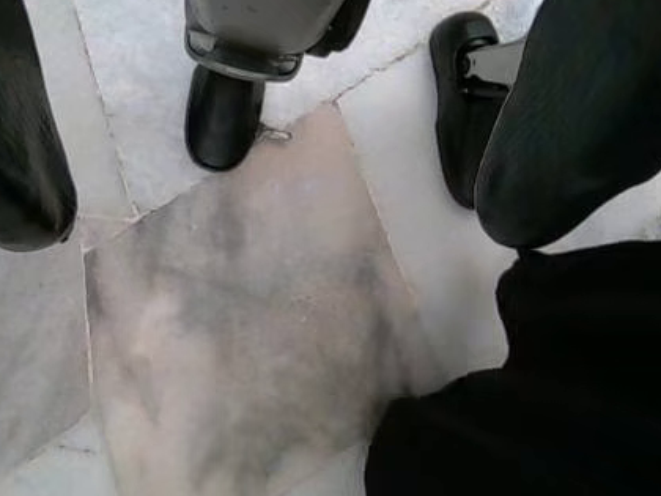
Question: Looking at this photo, what's the depth of point (235, 122), in m? A rough figure will do.
Answer: Approximately 0.57 m.

Question: Looking at this photo, what's the depth of point (2, 471), in m? A rough figure will do.
Answer: Approximately 0.58 m.

Question: Looking at this photo, what's the depth of point (277, 211), in m? A rough figure will do.
Answer: Approximately 0.63 m.

Question: Looking at this photo, what's the depth of point (155, 114), in m? A rough figure will do.
Answer: Approximately 0.61 m.

Question: Looking at this photo, what's the depth of point (85, 436), in m? A rough figure will do.
Answer: Approximately 0.59 m.

